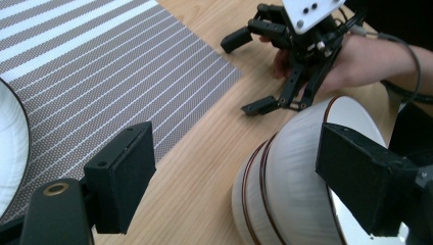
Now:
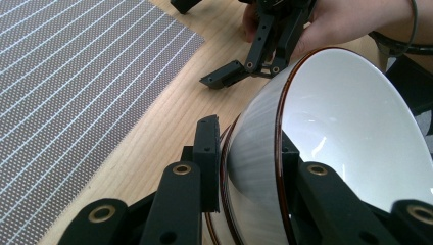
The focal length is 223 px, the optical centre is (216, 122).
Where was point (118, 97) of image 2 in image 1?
[175, 112]
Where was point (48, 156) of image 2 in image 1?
hidden
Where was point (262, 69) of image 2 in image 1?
[291, 104]
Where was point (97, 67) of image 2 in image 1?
[161, 88]
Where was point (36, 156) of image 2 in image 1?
hidden
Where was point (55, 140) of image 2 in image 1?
hidden
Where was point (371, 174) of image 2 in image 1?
hidden
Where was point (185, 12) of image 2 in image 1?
[230, 52]
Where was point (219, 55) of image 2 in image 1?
[253, 87]
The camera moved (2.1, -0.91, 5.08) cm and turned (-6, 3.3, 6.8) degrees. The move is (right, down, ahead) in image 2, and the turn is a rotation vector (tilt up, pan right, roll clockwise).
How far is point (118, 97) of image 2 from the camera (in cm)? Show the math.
Match in image 1: (175, 112)
Lens distortion: small
Corrected for the turn = (175, 112) rotated by (6, -3.3, -6.8) degrees = (159, 94)
Shift in x = 159 - 118 = 41 px
Pixels from centre = 159 - 216 = -57 px
Depth = (focal length * move right - pixels from centre * move ahead) / shift = (223 * 2.1 - (-57) * 5.08) / 41 = (468.3 - (-289.56)) / 41 = 757.86 / 41 = 18.5 cm
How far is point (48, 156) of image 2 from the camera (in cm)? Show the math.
Match in image 1: hidden, so can't triangulate
Estimated depth ≈ 15.7 cm
